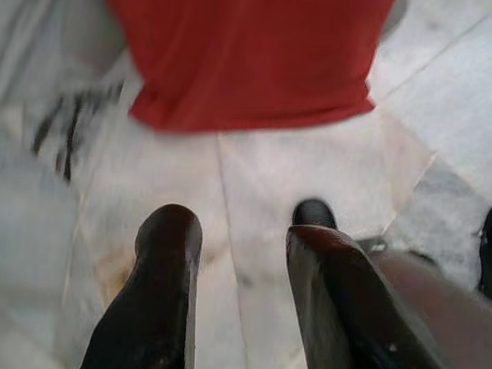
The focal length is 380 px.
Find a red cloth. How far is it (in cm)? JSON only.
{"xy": [227, 58], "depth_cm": 41.6}
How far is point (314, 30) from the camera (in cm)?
40.2
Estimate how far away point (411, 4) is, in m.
0.579
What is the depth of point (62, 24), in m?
0.647
